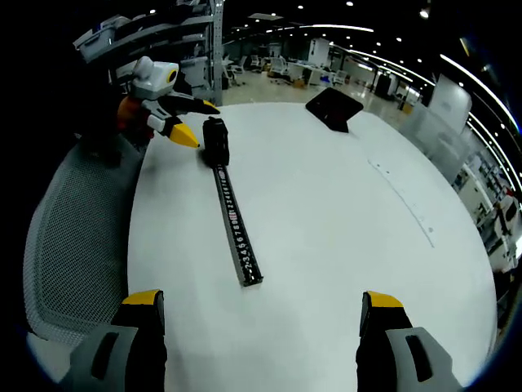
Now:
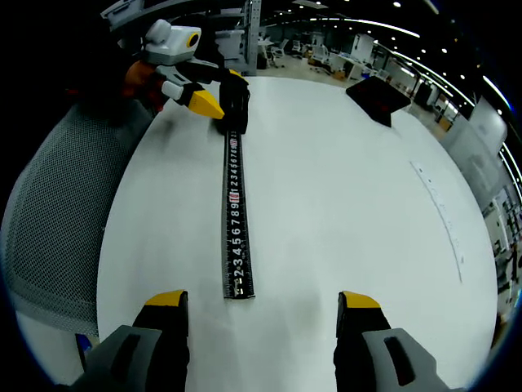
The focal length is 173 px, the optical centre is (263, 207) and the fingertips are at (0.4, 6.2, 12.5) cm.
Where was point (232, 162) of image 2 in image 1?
[225, 190]
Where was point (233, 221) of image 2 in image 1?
[236, 233]
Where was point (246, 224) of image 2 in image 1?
[246, 233]
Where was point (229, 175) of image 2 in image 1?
[225, 201]
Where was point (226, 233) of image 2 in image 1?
[233, 241]
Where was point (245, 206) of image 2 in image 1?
[243, 221]
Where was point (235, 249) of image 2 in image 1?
[242, 251]
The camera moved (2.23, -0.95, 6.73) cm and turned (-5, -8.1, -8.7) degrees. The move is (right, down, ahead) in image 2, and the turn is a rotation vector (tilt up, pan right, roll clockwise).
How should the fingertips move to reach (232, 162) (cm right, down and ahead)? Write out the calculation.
Same point in image 1: (225, 190)
Lens distortion: small
With the camera's turn undone = (225, 190) rotated by (5, 8.1, 8.7) degrees = (254, 171)
Shift in x = 254 - 232 = 22 px
Pixels from centre = 254 - 263 = -9 px
Depth = (focal length · move right - pixels from centre · move ahead) / shift = (173 · 2.23 - (-9) · 6.73) / 22 = (385.79 - (-60.57)) / 22 = 446.36 / 22 = 20.3 cm
Right of the camera ≈ -3.8 cm
Down from the camera ≈ -5.5 cm
From the fingertips = (right, down, depth) - fingertips = (-3.8, -5.5, 20.3) - (0.4, 6.2, 12.5) = (-4.2, -11.7, 7.8) cm
Would closing now pinch that exact spot? no
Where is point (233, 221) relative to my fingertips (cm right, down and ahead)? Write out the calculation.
Same point in image 1: (236, 233)
Lens distortion: small
With the camera's turn undone = (236, 233) rotated by (5, 8.1, 8.7) degrees = (258, 215)
Shift in x = 258 - 233 = 25 px
Pixels from centre = 258 - 263 = -5 px
Depth = (focal length · move right - pixels from centre · move ahead) / shift = (173 · 2.23 - (-5) · 6.73) / 25 = (385.79 - (-33.65)) / 25 = 419.44 / 25 = 16.8 cm
Right of the camera = (x - centre x) · depth / focal length = (233 - 263) · 16.8 / 173 = -2.9 cm
Down from the camera = (y - centre y) · depth / focal length = (221 - 207) · 16.8 / 173 = 1.4 cm
From the fingertips = (right, down, depth) - fingertips = (-2.9, 1.4, 16.8) - (0.4, 6.2, 12.5) = (-3.3, -4.8, 4.3) cm
Would closing now pinch that exact spot? no
